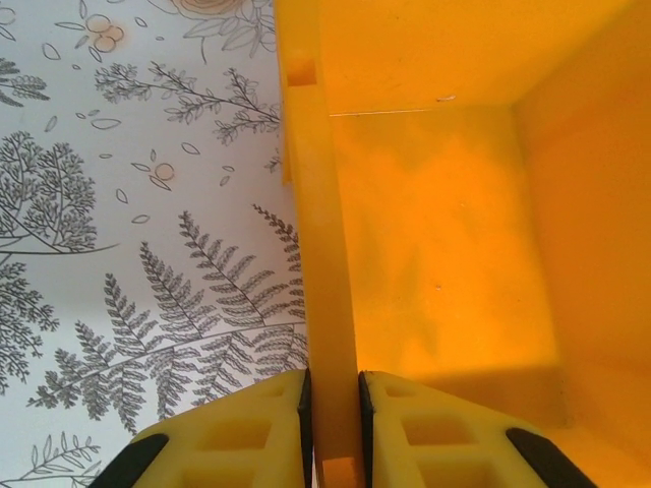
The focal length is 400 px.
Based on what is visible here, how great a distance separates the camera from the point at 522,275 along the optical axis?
16.5 cm

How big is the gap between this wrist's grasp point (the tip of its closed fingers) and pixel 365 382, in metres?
0.01

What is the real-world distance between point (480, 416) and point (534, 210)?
12.7 cm

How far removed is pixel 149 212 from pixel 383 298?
0.333 ft

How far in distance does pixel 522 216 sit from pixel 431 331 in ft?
0.21

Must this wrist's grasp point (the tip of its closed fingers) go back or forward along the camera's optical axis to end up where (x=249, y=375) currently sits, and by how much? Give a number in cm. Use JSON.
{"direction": "forward", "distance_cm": 6.3}

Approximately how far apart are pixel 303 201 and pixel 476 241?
4.13 inches

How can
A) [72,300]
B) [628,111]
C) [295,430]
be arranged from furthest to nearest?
[72,300] > [628,111] > [295,430]

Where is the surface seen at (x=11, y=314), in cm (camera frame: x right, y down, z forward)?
(-12.1, 2.7, 15.0)

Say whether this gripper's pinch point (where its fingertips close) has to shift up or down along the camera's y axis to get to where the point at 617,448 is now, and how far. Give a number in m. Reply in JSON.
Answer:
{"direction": "down", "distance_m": 0.039}

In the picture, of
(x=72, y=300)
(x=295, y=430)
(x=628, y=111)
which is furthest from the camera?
(x=72, y=300)

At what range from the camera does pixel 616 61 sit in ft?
0.44

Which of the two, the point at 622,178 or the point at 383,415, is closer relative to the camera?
the point at 383,415

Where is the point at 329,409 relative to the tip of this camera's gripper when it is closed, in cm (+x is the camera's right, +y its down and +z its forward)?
(-0.2, -0.1, -1.4)

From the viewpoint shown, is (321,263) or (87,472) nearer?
(321,263)

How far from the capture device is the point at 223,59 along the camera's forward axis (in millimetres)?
173

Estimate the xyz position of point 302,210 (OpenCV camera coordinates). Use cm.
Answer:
(-0.6, -0.7, 8.6)

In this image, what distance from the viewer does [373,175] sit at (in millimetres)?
168

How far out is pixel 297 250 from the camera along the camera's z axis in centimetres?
16.5

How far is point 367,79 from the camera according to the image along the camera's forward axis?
0.16 metres

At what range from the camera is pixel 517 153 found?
0.568 feet

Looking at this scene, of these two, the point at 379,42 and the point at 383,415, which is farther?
the point at 379,42

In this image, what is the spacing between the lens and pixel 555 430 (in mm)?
158

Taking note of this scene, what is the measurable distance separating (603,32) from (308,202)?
129 millimetres

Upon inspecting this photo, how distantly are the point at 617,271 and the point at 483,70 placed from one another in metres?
0.09

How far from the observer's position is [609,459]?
0.14m

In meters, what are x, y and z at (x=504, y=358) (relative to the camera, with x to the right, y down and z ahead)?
(0.071, 0.046, 0.160)
